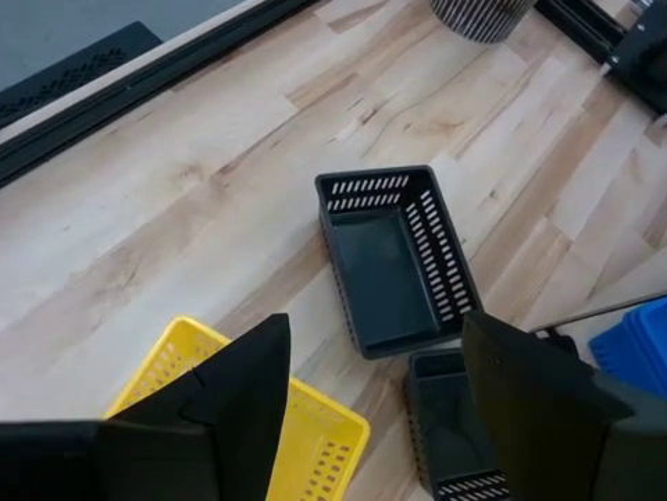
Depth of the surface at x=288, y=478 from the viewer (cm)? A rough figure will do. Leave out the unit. 33
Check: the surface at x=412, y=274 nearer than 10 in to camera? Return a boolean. false
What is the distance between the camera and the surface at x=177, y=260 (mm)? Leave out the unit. 373
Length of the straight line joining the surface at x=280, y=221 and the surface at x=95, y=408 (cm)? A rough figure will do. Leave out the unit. 21
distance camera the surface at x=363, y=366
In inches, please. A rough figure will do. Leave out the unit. 15
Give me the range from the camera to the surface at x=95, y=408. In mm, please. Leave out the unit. 318
